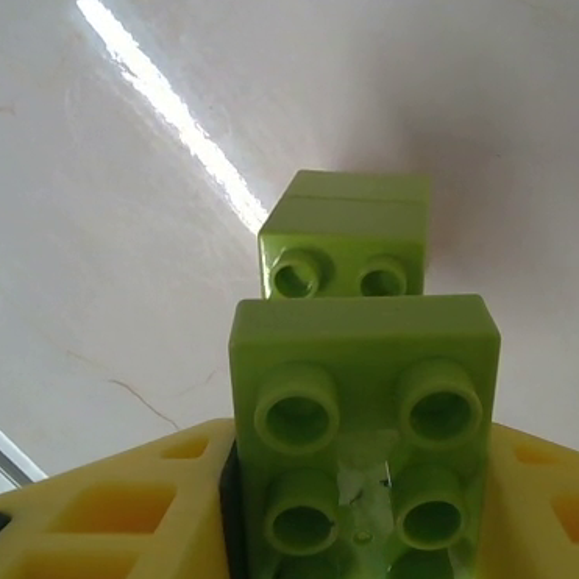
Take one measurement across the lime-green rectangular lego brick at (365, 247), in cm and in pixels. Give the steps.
Physical size ≈ 3.0 cm
Edges: (259, 247), (425, 247)
Size in pixels = 425 − 259 = 166 px
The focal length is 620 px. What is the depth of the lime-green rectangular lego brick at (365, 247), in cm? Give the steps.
Distance from the camera = focal length × physical size ÷ size in pixels = 620 × 3.0 ÷ 166 = 11.2 cm
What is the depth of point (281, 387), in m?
0.07
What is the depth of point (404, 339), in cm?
7.5
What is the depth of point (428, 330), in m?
0.08
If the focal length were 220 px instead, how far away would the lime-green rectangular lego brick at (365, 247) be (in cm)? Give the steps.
Distance from the camera = focal length × physical size ÷ size in pixels = 220 × 3.0 ÷ 166 = 4.0 cm
